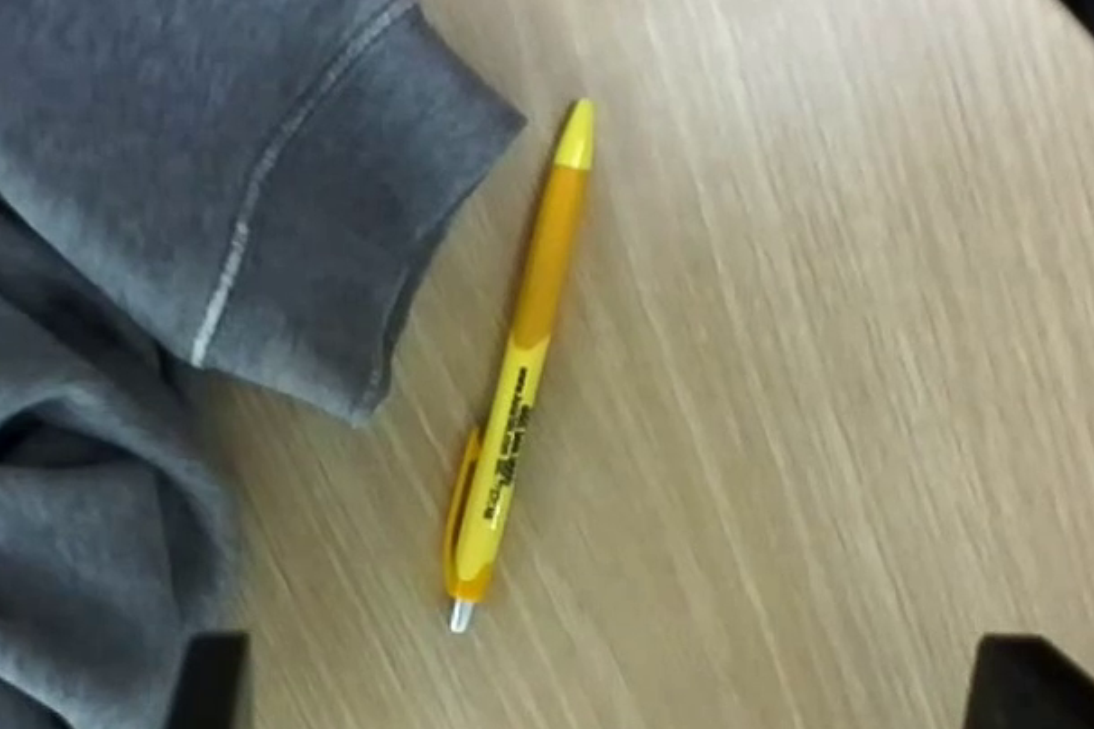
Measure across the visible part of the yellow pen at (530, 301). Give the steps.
Actual size ~ 13.7 cm
Opposite edges: (449, 627), (581, 100)
Size in pixels = sqrt((581 - 449)**2 + (627 - 100)**2) = 543 px
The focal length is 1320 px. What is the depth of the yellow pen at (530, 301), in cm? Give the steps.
Depth = focal length * actual size / size in pixels = 1320 * 13.7 / 543 = 33.3 cm
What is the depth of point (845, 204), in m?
0.33
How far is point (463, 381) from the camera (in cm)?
34.3
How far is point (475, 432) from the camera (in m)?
0.34
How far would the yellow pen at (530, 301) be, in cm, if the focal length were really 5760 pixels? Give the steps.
Depth = focal length * actual size / size in pixels = 5760 * 13.7 / 543 = 145.3 cm
